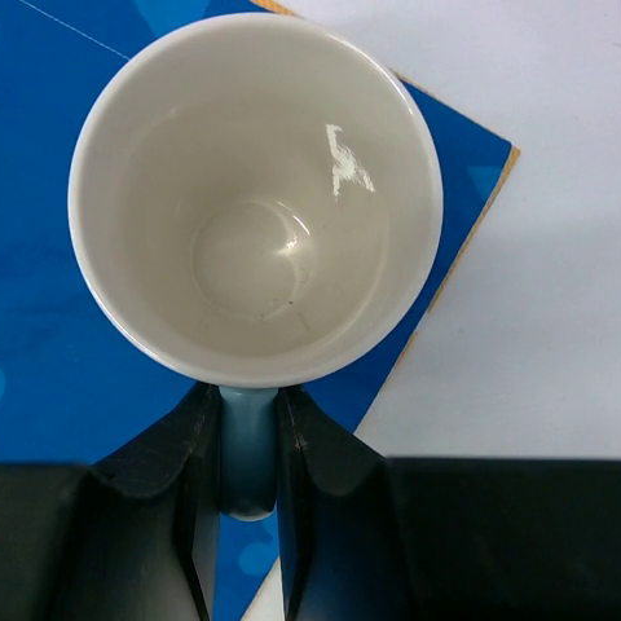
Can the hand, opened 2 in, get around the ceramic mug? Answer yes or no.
No

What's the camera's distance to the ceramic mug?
Estimated at 6 in.

